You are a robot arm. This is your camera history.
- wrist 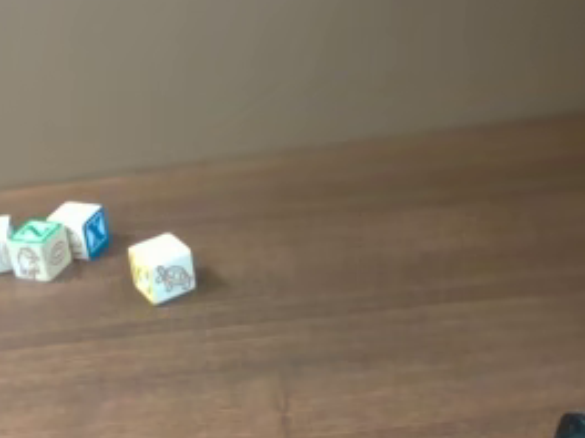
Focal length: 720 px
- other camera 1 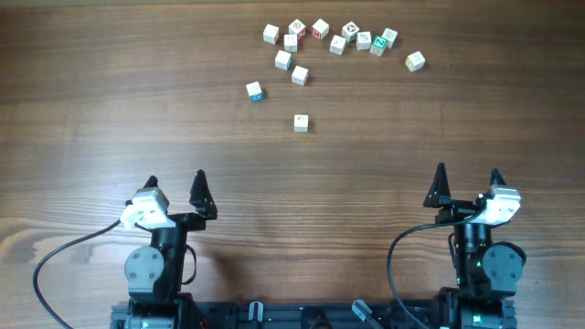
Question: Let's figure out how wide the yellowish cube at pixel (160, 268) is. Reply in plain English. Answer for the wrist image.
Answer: The yellowish cube at pixel (160, 268): about 40 mm.

